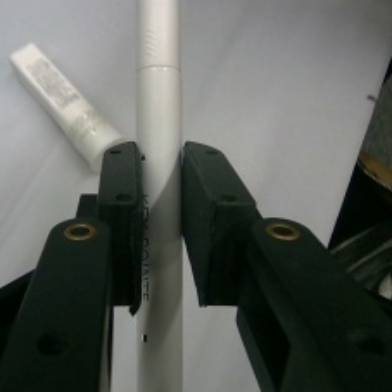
Query: Estimate depth: the spot at 157,87. Tell me briefly.
Result: Around 8.8 cm.
Query: Range to the spot at 370,327? Answer in a sentence.
Result: I'd estimate 5.5 cm.
Query: i need the depth for the white marker at 159,115
Tell me briefly.
Result: Close to 8.8 cm.
Query: What's the depth of the spot at 43,145 in this frame? Answer in a sentence.
Result: The camera is 21.4 cm from the spot at 43,145.
